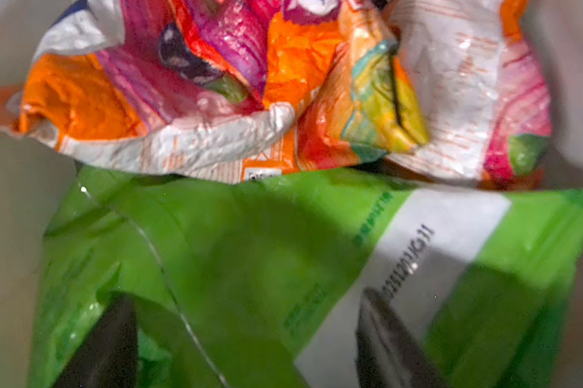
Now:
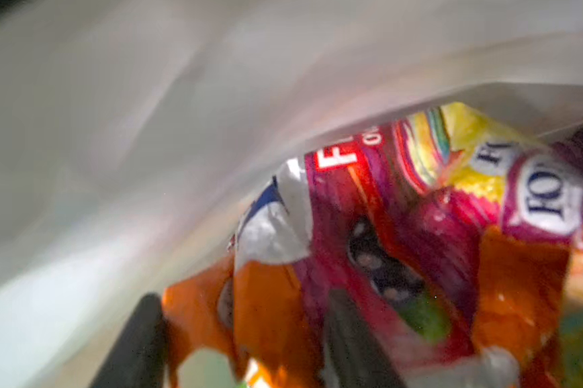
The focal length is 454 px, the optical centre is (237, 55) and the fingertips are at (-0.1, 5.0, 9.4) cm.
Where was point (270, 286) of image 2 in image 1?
[69, 70]
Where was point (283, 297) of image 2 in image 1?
[84, 76]
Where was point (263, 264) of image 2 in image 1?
[63, 56]
